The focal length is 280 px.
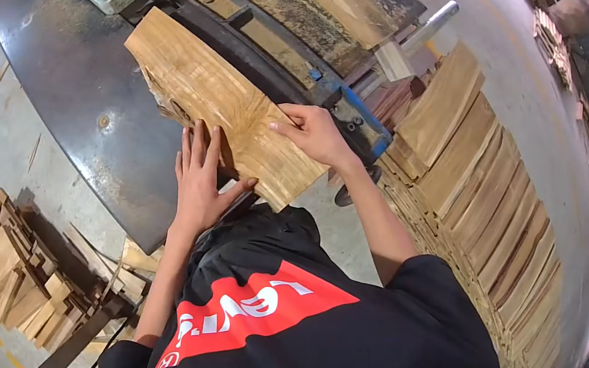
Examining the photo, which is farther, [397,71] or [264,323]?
[397,71]

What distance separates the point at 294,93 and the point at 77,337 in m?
1.16

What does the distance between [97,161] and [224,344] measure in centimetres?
47.5

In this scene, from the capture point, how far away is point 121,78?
47.6 centimetres

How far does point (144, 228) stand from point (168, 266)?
151 mm

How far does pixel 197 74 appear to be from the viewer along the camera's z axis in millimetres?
459

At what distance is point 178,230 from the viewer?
15.70 inches

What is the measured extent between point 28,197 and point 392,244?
1.84 m

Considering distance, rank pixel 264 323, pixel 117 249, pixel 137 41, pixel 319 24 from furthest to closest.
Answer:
1. pixel 117 249
2. pixel 319 24
3. pixel 137 41
4. pixel 264 323

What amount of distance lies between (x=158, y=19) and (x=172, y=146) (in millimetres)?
285

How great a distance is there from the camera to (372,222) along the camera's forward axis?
415mm

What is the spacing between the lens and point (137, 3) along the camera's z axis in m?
0.47

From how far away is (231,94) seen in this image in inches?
18.03

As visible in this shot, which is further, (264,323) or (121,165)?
(121,165)

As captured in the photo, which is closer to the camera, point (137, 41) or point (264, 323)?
point (264, 323)

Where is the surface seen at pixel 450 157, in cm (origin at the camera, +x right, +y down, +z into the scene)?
(50.7, -9.3, 78.0)

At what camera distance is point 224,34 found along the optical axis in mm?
515

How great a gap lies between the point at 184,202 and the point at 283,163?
0.18 meters

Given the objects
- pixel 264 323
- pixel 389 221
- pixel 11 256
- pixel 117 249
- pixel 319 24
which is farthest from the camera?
pixel 117 249

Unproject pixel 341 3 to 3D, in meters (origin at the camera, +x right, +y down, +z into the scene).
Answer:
(0.129, -0.420, 0.539)

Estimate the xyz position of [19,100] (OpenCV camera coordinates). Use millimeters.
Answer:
(-1676, -603, 1020)

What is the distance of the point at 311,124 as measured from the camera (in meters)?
0.41

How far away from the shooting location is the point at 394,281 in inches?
14.56
